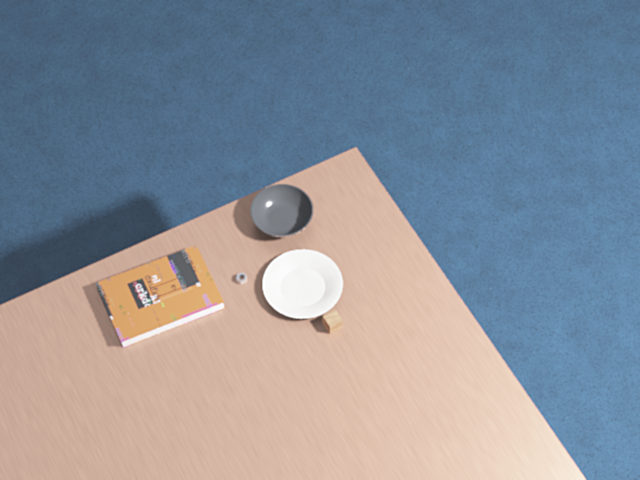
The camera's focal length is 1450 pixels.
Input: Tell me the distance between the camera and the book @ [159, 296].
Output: 2.81 meters
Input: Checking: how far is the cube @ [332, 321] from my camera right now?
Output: 2.77 meters
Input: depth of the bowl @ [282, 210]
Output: 2.94 meters
